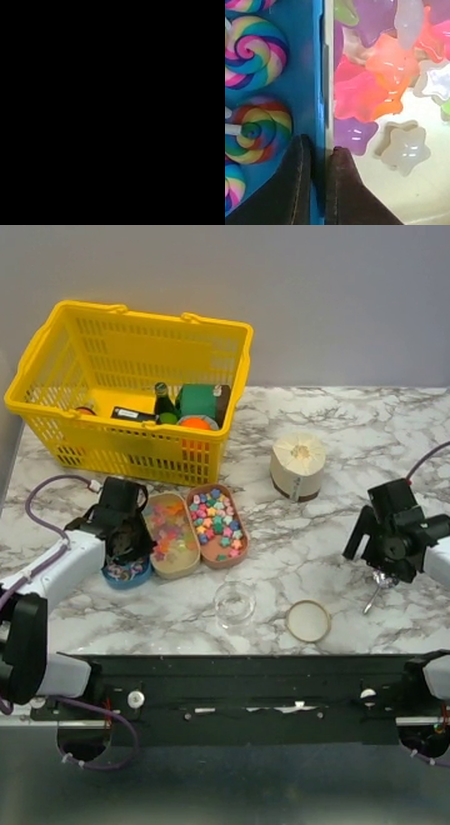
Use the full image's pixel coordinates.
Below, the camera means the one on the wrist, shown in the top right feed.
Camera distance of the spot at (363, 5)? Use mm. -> approximately 153 millimetres
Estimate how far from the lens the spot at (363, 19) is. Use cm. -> approximately 15.5 centimetres
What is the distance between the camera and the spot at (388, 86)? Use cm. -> approximately 17.3 centimetres
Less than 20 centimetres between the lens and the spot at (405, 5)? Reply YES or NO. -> YES
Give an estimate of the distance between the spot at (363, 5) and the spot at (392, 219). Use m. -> approximately 0.086 metres
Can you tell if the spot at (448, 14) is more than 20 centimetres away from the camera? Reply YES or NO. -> NO
